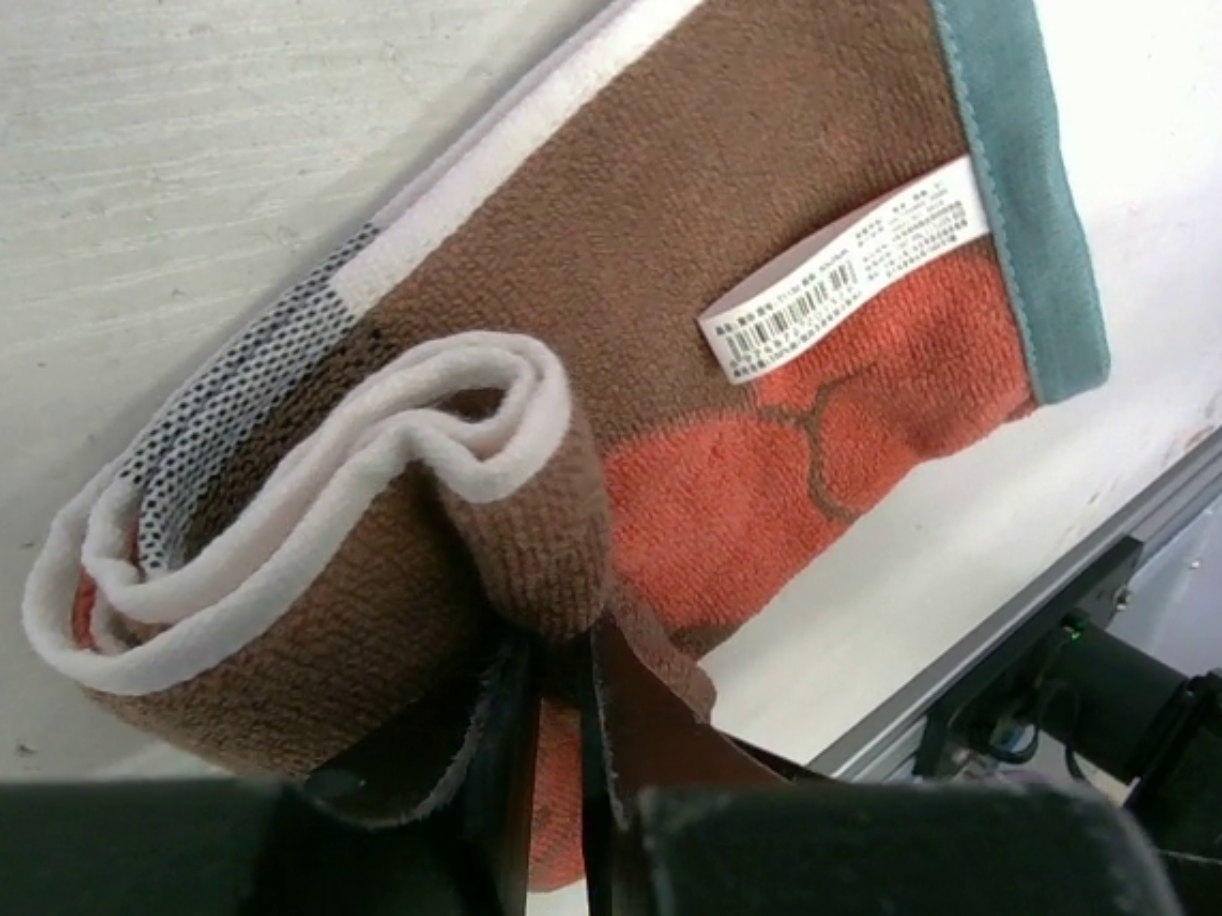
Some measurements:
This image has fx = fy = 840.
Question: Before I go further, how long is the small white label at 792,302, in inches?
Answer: 2.3 in

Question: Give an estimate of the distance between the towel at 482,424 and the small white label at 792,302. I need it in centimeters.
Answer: 6.9 cm

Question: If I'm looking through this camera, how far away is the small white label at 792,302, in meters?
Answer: 0.144 m

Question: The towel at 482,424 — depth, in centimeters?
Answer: 9.9 cm

